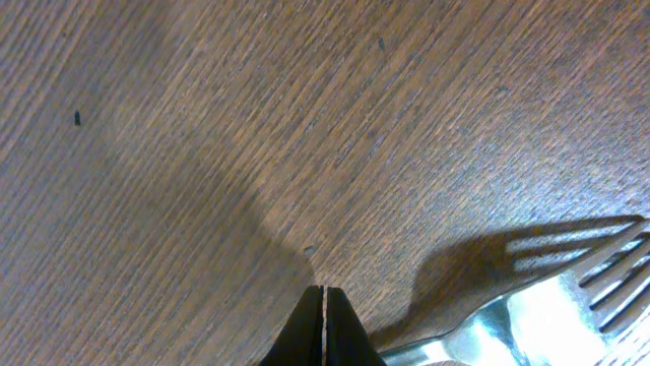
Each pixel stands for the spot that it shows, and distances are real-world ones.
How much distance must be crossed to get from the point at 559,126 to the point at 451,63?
36 millimetres

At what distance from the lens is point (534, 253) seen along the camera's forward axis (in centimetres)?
9.9

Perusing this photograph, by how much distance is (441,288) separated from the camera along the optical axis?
0.337 ft

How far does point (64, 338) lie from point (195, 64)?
0.346 ft

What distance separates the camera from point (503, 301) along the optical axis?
98 millimetres

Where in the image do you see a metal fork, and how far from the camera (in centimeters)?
(538,315), 9.7 centimeters

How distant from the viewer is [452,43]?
0.096m

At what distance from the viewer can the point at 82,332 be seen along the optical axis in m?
0.114

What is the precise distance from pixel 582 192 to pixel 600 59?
0.038 m

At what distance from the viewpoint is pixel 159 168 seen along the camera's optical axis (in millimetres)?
107

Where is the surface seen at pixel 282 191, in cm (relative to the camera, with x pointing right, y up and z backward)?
(-1.2, -0.3, -10.4)

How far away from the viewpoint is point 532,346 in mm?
98

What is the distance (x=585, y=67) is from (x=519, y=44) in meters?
0.020

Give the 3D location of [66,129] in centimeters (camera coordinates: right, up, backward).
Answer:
(-8.5, 1.7, -10.8)

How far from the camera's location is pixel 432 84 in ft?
0.320
